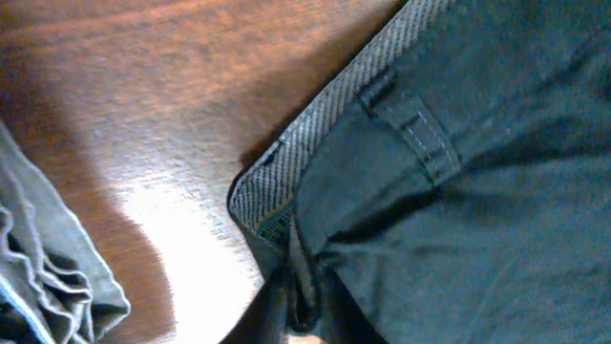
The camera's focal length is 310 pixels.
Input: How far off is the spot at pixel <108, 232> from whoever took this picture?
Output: 12.2 cm
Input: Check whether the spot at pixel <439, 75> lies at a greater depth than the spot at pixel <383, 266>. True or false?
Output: false
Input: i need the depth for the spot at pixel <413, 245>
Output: 13.9 cm
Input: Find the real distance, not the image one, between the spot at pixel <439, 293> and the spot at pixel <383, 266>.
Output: 4.1 cm
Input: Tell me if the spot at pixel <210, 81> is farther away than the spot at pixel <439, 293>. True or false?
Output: false
